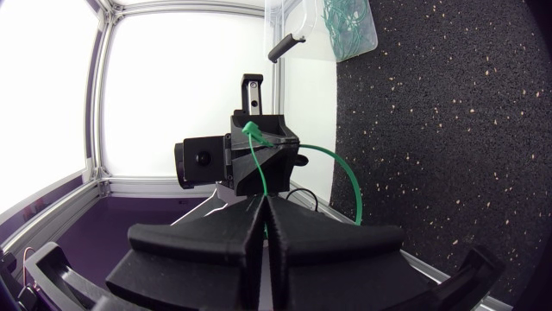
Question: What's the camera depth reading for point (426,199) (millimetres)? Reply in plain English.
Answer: Looking through the camera, point (426,199) is about 218 mm away.

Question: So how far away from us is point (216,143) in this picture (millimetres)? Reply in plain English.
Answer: The distance from the camera to point (216,143) is 196 mm.

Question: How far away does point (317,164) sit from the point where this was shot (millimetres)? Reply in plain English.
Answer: Looking through the camera, point (317,164) is about 535 mm away.

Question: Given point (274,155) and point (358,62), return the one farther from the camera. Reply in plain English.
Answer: In terms of distance to the camera, between point (274,155) and point (358,62) the larger belongs to point (358,62).

